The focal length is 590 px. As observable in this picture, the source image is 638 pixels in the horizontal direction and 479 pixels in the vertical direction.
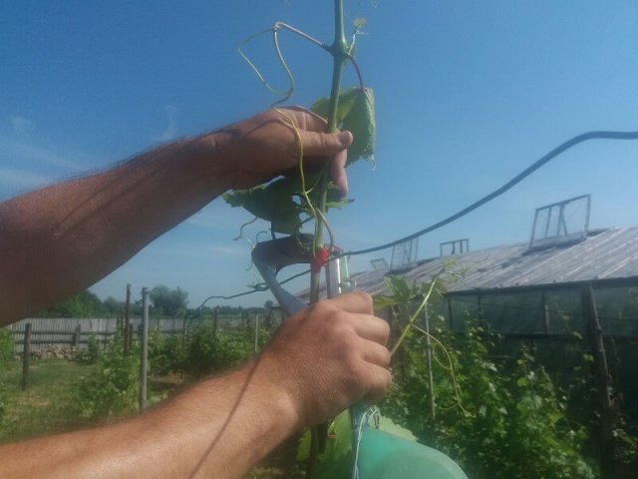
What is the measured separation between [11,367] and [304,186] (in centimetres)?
2258

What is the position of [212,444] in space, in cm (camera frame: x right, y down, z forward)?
(-18, 35, 102)

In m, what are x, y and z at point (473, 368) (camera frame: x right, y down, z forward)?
(1.42, 1.19, 5.44)

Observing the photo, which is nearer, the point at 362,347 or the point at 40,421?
the point at 362,347

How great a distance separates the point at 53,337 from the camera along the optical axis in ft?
94.3

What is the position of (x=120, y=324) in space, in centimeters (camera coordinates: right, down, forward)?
(-484, 207, 1438)

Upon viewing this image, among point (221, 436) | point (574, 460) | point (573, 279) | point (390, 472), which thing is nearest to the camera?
point (221, 436)

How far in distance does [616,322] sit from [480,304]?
2733 millimetres

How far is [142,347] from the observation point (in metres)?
6.57

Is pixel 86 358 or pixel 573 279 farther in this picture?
pixel 86 358

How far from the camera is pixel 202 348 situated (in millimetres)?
16766

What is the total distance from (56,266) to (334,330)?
96cm

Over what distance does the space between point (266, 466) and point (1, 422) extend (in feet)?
12.7

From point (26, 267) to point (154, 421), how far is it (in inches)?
33.7

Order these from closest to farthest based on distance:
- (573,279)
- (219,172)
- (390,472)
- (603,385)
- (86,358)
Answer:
(390,472) < (219,172) < (603,385) < (573,279) < (86,358)

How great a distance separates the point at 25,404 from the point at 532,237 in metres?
11.9

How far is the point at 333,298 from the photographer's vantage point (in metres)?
1.21

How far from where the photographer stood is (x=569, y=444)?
15.1 feet

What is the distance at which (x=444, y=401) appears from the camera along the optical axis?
17.6 feet

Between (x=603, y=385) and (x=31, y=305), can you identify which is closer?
(x=31, y=305)

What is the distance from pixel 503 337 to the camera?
381 inches

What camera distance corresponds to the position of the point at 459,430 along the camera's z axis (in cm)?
481

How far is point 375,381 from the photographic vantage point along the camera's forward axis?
1.14 meters
